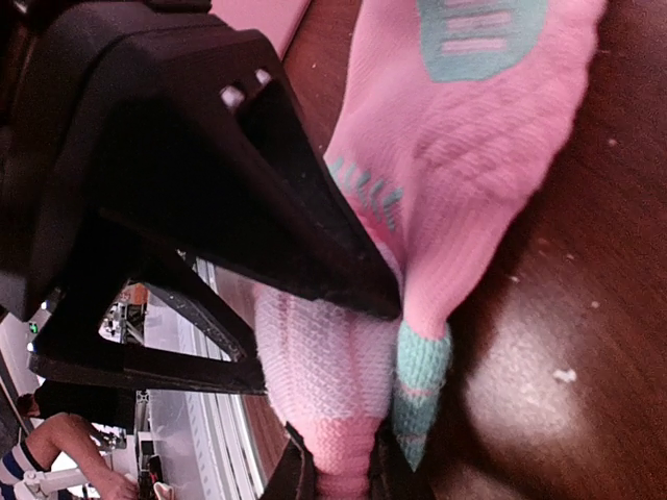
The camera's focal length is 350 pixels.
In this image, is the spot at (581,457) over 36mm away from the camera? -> yep
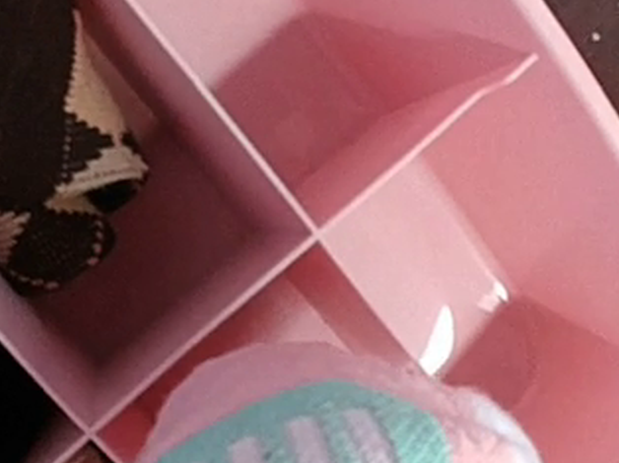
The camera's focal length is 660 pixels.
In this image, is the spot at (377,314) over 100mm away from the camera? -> yep
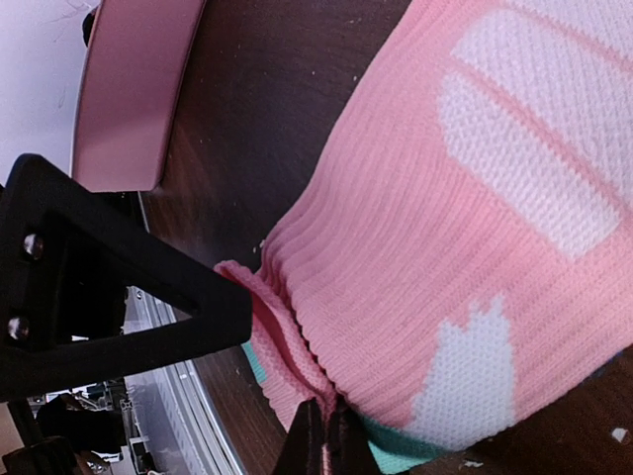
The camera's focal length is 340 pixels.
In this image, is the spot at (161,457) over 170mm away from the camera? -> yep
